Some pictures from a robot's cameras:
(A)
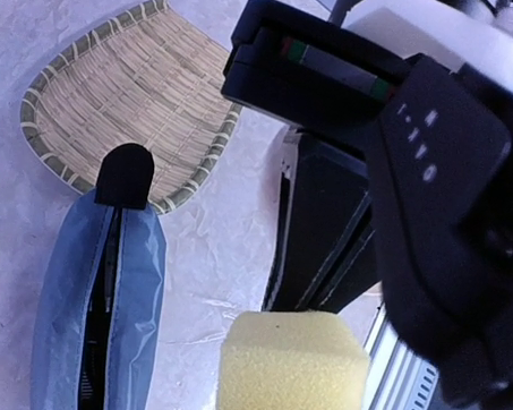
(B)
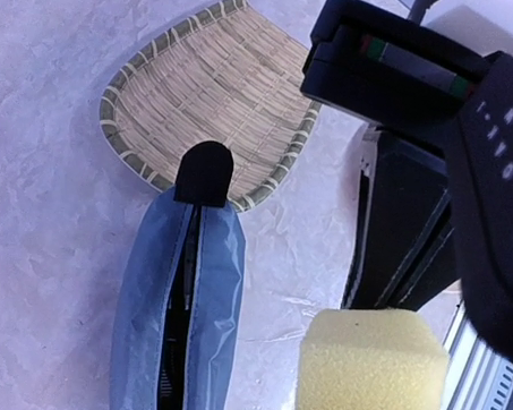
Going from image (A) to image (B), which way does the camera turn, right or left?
left

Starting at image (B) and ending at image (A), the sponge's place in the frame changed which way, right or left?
left

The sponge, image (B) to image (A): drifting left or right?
left

